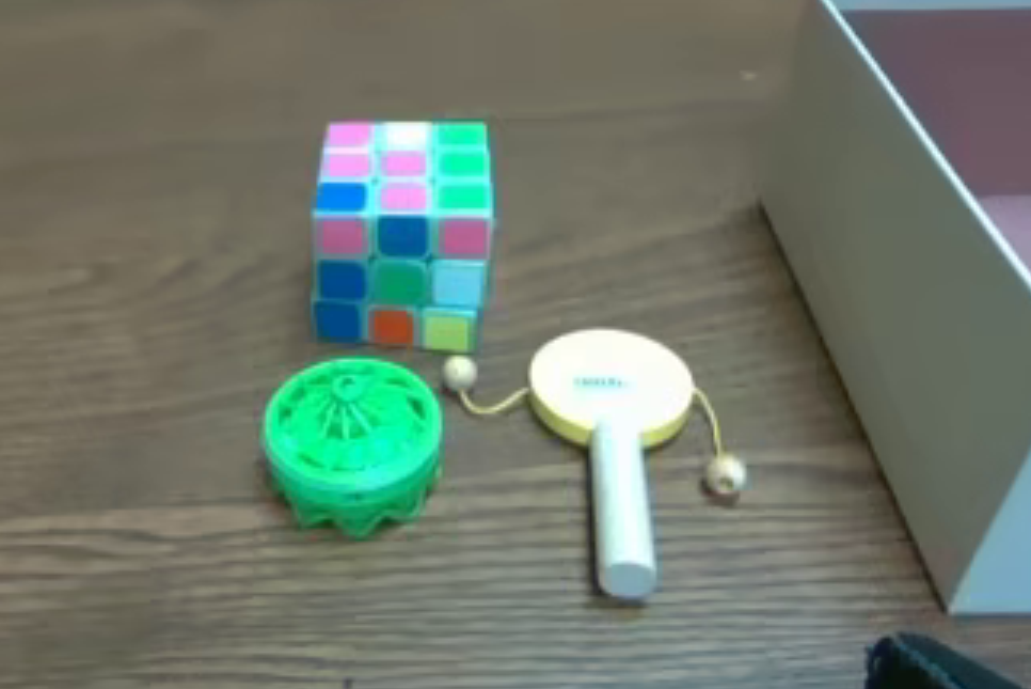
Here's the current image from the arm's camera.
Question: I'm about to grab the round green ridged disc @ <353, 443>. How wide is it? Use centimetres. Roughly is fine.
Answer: roughly 5 cm

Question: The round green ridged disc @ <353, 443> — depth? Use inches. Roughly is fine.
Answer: roughly 12 in

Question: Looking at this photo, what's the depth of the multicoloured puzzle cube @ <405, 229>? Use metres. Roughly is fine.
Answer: roughly 0.33 m

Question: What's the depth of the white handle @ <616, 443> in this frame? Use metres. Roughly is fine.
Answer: roughly 0.30 m

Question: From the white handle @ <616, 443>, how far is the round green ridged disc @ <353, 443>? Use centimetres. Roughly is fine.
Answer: roughly 8 cm

